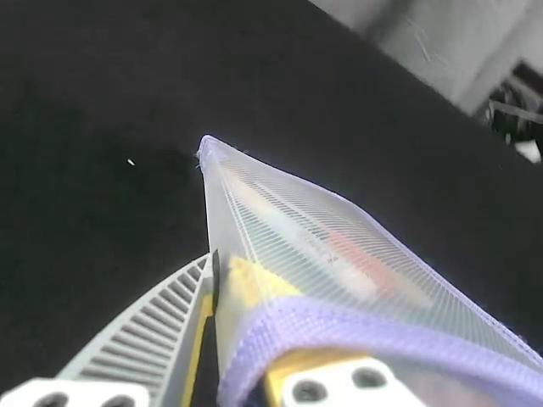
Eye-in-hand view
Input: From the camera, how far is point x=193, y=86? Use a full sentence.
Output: From where the picture was taken, point x=193, y=86 is about 0.319m away.
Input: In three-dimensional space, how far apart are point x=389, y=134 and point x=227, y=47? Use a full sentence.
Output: The direct distance between point x=389, y=134 and point x=227, y=47 works out to 0.165m.
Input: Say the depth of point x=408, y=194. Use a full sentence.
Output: The camera sees point x=408, y=194 at a depth of 0.342m.
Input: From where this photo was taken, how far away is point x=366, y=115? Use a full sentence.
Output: The camera is separated from point x=366, y=115 by 0.356m.
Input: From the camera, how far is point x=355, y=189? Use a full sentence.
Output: Point x=355, y=189 is at a depth of 0.330m.
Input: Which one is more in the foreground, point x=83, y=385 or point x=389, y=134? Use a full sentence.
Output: Of point x=389, y=134 and point x=83, y=385, the one nearer the lens is point x=83, y=385.
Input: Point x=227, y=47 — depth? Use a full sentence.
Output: Along the camera's viewing axis, point x=227, y=47 is 0.340m out.
